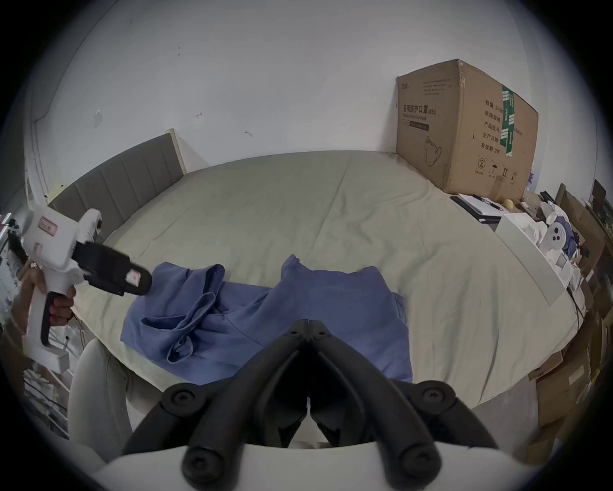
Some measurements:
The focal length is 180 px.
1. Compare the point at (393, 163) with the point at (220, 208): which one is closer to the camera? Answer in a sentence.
Of the point at (393, 163) and the point at (220, 208), the shallower in depth is the point at (220, 208).
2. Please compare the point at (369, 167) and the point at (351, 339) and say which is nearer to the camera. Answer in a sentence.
Between the point at (369, 167) and the point at (351, 339), the lens is nearest to the point at (351, 339).
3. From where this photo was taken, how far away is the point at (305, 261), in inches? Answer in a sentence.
Seen from the camera, the point at (305, 261) lies at a depth of 12.5 inches.
